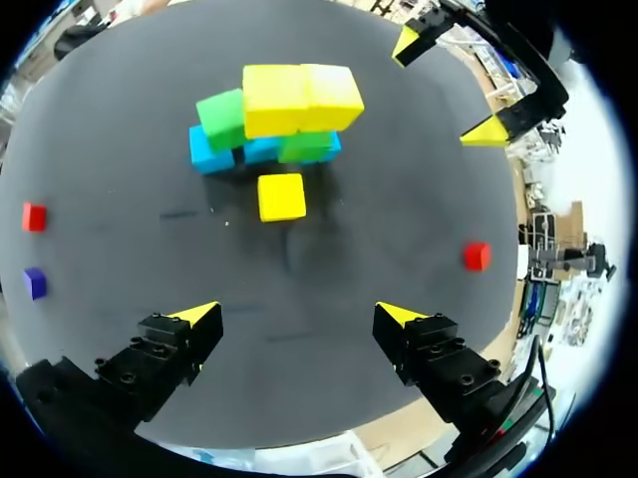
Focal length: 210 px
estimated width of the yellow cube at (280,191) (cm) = 3.1
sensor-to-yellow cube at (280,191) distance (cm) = 14.1
